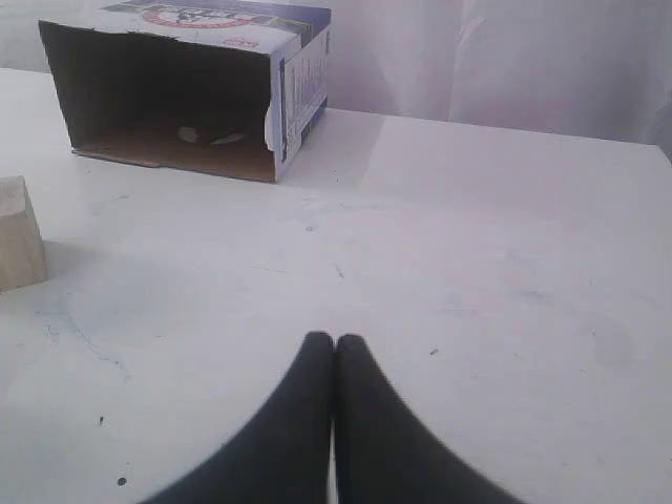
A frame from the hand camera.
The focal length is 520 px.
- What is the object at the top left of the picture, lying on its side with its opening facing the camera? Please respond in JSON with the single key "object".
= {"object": "cardboard box"}
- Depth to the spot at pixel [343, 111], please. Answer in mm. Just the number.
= 719
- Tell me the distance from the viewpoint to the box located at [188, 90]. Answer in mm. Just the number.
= 704
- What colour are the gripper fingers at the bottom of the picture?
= The gripper fingers are black.
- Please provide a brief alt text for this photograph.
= Gripper above a marked white tabletop
